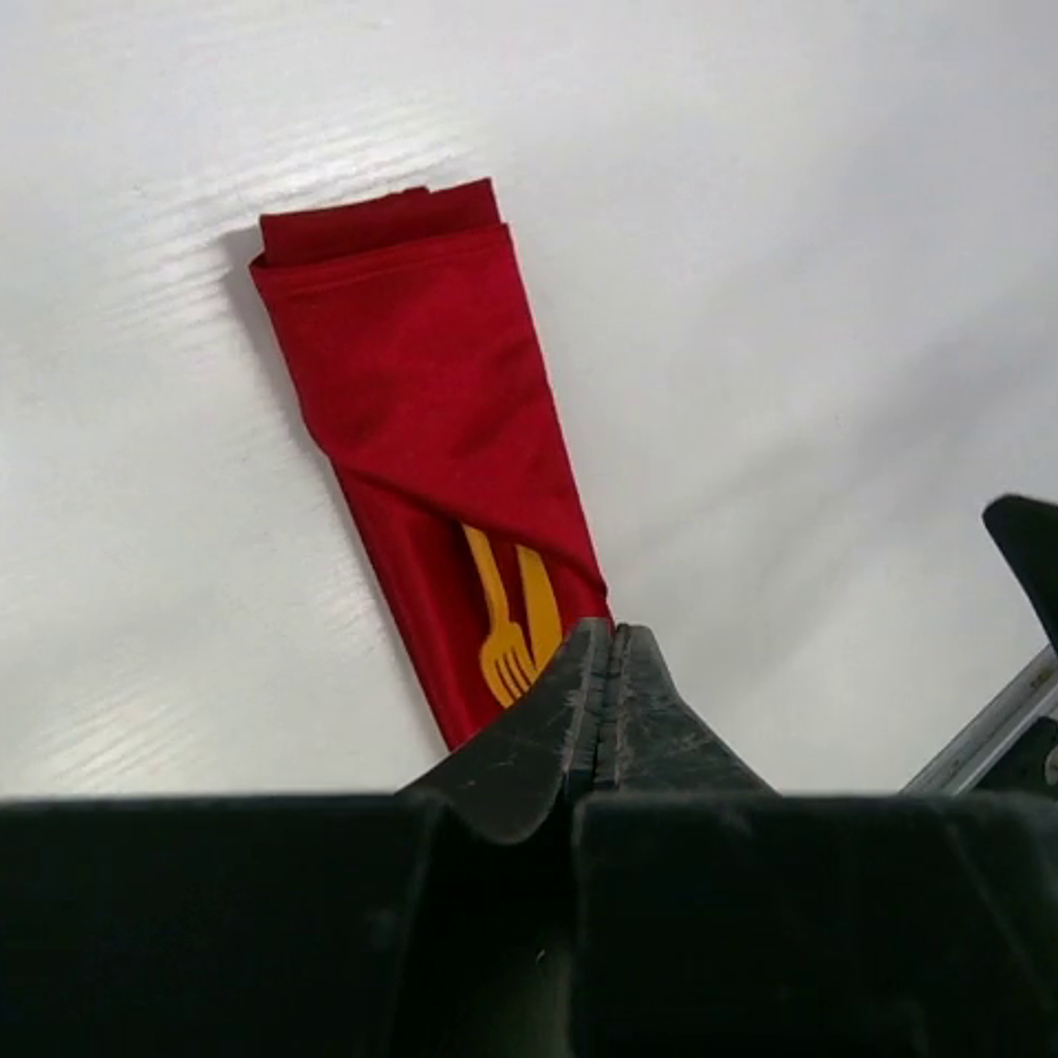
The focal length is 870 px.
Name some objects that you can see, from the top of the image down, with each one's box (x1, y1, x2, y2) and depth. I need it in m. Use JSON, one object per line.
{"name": "red cloth napkin", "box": [251, 181, 608, 749], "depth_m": 0.284}
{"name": "yellow fork", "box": [463, 525, 538, 708], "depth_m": 0.334}
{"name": "yellow knife", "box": [516, 544, 562, 672], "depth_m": 0.337}

